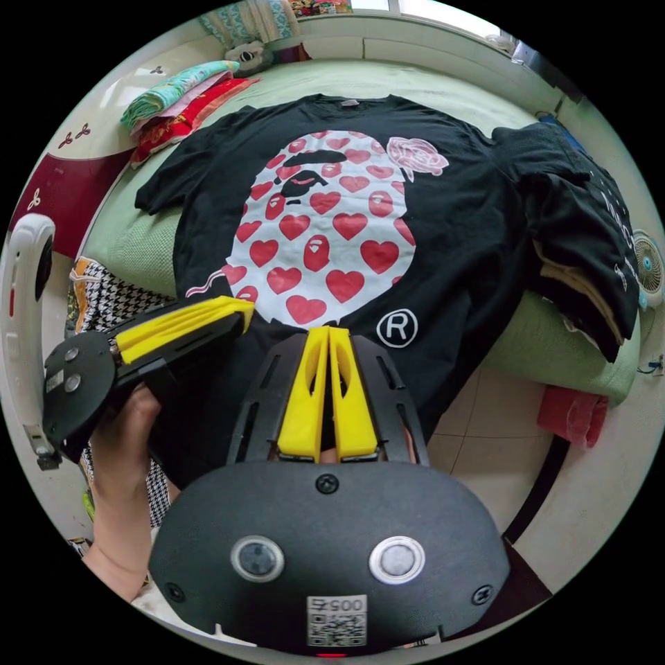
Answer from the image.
Find the distance between point (x=260, y=173) and the camera. Answer in cm. Digits only.
=> 24.1
Which is the more distant of point (x=495, y=271) and point (x=315, y=174)?
=> point (x=315, y=174)
Tell me how far into the scene point (x=348, y=190) sits, measured from the camera. Answer in cm. Digits only.
=> 21.4
Tell me the distance between point (x=495, y=271) and point (x=348, y=190). Answer in cm. Digits only.
=> 21.2
